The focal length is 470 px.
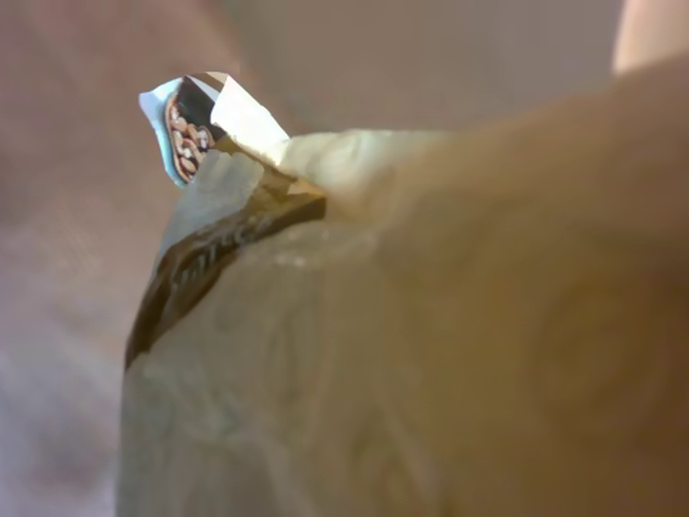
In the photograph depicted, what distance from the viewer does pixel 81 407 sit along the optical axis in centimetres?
28.3

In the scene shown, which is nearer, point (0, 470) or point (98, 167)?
point (0, 470)

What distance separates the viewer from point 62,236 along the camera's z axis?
1.033 feet

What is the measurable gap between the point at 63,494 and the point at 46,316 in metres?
0.108

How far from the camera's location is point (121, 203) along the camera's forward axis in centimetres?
34.5

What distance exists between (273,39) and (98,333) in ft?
1.109

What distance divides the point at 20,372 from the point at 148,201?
14.7 cm

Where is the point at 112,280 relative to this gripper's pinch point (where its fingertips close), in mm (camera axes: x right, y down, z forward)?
(-159, -19, 226)

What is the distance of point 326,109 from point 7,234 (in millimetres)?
295

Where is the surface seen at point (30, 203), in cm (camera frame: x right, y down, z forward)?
(-21.7, -3.8, 31.2)

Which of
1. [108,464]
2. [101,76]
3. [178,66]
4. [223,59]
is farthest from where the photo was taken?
[223,59]

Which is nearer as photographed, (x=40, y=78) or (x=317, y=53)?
(x=40, y=78)

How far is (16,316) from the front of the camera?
11.13 inches

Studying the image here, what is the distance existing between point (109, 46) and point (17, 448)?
12.62 inches

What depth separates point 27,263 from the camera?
297 mm

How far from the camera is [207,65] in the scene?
1.435 feet

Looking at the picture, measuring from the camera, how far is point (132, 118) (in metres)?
0.376

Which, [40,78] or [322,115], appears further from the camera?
[322,115]

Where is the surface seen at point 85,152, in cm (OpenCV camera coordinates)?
(-19.7, -8.0, 34.5)

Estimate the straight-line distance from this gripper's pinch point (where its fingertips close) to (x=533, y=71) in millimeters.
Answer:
309

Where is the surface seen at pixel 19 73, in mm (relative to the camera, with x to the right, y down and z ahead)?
(-247, -140, 341)

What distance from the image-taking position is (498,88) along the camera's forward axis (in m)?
0.342

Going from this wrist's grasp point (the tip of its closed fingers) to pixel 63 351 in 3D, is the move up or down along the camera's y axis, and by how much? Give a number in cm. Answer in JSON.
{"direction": "down", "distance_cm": 2.5}

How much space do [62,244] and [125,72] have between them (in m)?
0.169

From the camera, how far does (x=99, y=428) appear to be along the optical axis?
284 millimetres

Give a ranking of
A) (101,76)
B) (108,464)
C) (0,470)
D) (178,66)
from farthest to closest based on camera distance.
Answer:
(178,66) → (101,76) → (108,464) → (0,470)

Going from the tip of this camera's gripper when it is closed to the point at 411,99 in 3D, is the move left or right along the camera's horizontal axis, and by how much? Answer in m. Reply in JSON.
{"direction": "right", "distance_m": 0.060}
